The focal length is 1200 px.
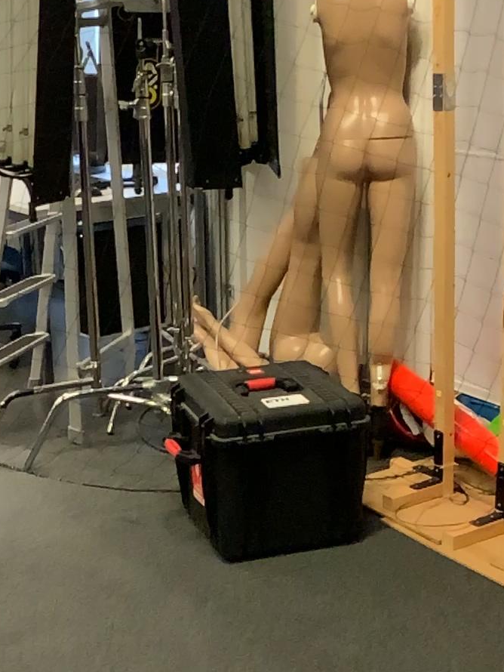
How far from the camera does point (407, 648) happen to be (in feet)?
9.41

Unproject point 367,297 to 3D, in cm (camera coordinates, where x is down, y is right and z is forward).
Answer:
(-13, 38, 397)

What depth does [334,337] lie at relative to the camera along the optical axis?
13.4 ft

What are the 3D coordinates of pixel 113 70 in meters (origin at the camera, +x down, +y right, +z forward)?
(-0.95, -0.50, 4.32)

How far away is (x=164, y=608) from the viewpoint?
10.0 feet

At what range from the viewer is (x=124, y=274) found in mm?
4690

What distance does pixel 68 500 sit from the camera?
12.2 ft

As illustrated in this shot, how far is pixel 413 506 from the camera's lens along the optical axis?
353 centimetres

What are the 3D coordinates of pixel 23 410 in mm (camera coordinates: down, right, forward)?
(277, -852, 4431)

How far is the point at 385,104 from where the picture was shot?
3824 millimetres

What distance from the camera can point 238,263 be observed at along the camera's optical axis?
464 centimetres

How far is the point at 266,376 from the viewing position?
377cm
